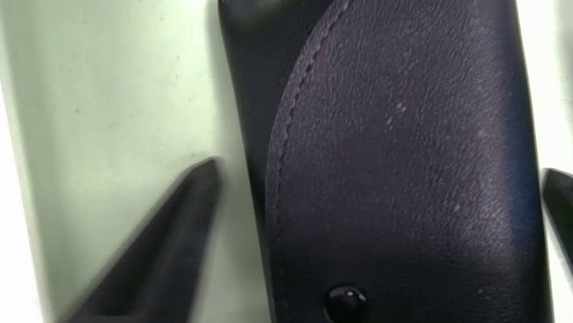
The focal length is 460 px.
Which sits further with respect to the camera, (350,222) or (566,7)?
(566,7)

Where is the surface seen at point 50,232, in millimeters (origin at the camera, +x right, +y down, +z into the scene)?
(-65, 20, 135)

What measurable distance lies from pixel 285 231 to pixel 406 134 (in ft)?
0.109

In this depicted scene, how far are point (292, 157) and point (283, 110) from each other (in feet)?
0.034

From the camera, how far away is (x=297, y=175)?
98mm

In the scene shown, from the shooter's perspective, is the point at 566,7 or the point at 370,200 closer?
the point at 370,200

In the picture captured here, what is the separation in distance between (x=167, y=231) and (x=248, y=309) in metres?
0.045

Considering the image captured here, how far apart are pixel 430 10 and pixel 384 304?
64 mm

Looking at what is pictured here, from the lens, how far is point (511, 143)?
0.095 m

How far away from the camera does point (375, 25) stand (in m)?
0.099

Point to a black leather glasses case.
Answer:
(387, 184)

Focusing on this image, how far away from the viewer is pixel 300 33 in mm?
111

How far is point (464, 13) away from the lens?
0.318 feet

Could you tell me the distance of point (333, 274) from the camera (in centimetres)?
9.5

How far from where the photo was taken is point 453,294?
0.296ft

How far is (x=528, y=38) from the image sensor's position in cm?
13.3

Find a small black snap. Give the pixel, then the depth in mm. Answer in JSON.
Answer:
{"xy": [345, 304], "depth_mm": 95}

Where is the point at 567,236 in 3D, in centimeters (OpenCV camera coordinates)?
(6.7, 1.8, 10.0)
